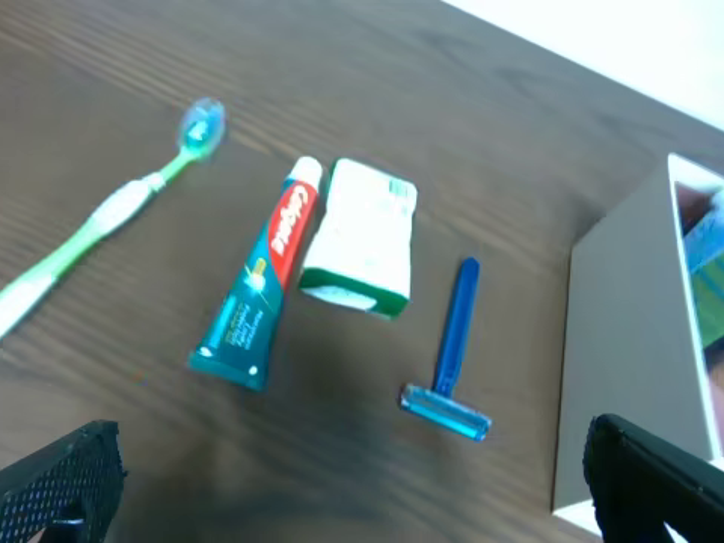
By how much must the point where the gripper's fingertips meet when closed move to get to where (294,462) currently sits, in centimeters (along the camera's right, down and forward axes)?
(-2.5, 4.8, 11.4)

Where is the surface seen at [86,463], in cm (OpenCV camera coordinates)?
(-4.7, 3.3, 8.2)

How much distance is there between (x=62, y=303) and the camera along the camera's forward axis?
0.707 ft

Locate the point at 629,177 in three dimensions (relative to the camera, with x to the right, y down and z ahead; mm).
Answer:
(238, -84, 442)

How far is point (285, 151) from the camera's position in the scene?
0.32 m

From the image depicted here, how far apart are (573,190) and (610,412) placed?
223 millimetres

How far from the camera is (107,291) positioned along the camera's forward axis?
0.23 metres

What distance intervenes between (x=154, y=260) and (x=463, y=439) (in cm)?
17.8

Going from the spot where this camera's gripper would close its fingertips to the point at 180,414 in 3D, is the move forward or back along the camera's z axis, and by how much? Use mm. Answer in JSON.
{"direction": "forward", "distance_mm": 110}

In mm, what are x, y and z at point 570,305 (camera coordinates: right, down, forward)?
(133, 22, 317)

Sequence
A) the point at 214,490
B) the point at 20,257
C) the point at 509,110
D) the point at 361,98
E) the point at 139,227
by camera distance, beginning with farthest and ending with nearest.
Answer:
the point at 509,110 → the point at 361,98 → the point at 139,227 → the point at 20,257 → the point at 214,490

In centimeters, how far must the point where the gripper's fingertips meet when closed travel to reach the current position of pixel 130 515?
13.1

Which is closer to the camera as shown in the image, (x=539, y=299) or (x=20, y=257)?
(x=20, y=257)

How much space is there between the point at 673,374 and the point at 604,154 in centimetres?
30.8

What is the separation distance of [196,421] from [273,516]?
0.165ft

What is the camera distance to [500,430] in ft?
0.82

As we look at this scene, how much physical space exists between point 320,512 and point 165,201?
0.584 feet

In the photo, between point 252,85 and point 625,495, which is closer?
point 625,495

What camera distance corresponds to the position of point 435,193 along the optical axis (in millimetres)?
342

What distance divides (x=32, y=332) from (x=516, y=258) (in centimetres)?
27.7

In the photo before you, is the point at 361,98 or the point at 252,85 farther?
the point at 361,98

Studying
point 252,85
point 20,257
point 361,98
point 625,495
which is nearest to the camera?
point 625,495

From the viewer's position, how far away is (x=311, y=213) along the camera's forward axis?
277 millimetres

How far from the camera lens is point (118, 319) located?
0.722 feet

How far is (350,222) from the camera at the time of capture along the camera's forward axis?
0.26m

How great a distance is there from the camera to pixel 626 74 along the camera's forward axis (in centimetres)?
56.3

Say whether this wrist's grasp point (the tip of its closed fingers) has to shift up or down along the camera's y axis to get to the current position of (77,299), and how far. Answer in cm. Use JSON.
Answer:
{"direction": "up", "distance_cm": 2.1}
